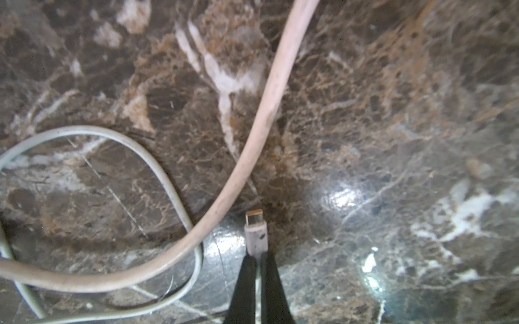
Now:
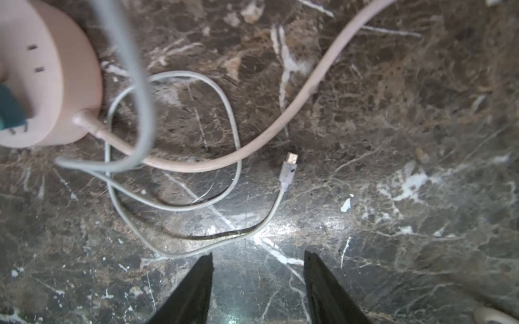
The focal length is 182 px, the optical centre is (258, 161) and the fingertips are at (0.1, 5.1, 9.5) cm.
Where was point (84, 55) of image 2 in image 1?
out of view
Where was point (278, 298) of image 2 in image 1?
out of view
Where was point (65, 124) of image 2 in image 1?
out of view
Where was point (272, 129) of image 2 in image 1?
[226, 196]
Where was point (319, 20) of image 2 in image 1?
out of view
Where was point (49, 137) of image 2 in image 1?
out of view
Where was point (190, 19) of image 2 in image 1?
[44, 55]
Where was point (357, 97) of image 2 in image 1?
[351, 104]
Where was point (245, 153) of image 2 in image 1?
[197, 239]
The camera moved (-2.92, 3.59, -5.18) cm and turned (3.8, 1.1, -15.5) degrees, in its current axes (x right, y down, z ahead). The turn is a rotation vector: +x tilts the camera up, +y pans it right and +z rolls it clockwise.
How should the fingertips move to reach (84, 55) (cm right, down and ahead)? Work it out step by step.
Same point in image 1: out of view, so can't triangulate
Depth ≈ 13.1 cm
Right of the camera ≈ -12.6 cm
Down from the camera ≈ -7.1 cm
From the fingertips = (right, down, depth) - fingertips = (-12.6, -7.1, 13.1) - (0.1, 5.1, 9.5) = (-12.7, -12.2, 3.6) cm
Between the fingers? no
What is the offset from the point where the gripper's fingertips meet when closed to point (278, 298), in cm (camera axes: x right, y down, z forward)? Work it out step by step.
Same point in image 1: out of view, so can't triangulate
Depth ≈ 16.5 cm
Right of the camera ≈ 1.8 cm
Down from the camera ≈ 11.7 cm
From the fingertips = (right, down, depth) - fingertips = (1.8, 11.7, 16.5) - (0.1, 5.1, 9.5) = (1.7, 6.6, 7.0) cm
Between the fingers? no
